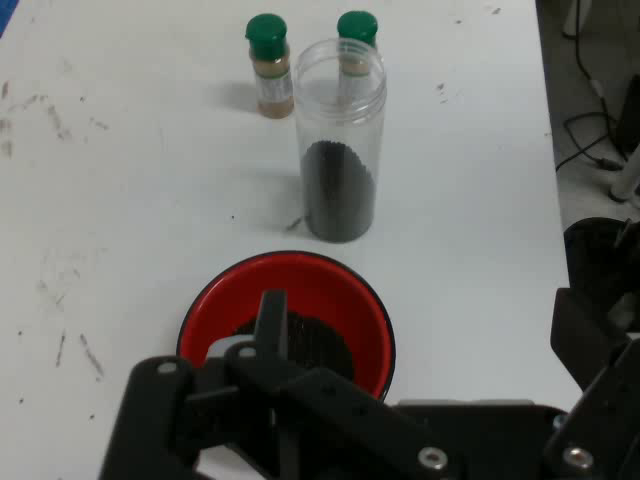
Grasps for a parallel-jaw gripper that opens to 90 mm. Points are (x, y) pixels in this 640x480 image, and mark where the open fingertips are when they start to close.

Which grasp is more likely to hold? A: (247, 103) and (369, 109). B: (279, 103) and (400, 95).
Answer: B

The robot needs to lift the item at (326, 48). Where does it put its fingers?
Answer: [[278, 101], [400, 99]]

